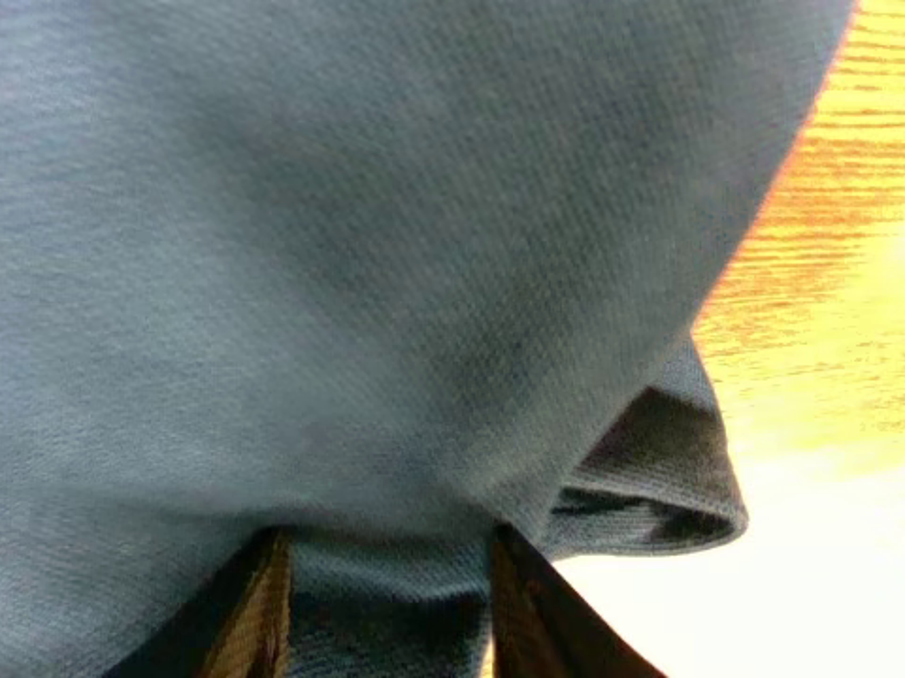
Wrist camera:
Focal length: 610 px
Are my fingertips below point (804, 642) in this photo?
no

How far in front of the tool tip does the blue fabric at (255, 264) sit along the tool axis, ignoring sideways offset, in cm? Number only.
1.4

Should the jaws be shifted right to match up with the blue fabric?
no

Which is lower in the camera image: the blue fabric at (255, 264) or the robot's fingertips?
the robot's fingertips

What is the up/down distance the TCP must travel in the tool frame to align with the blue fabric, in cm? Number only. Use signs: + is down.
-4.3

